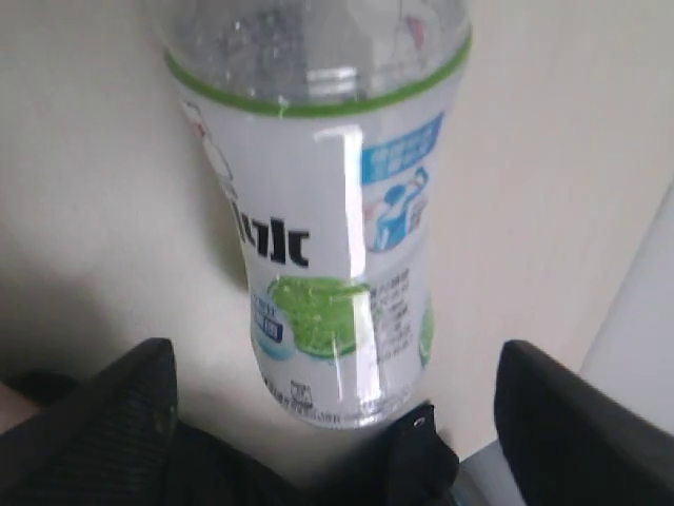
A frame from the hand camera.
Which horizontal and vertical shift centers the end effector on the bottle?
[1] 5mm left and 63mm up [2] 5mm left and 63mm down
[1]
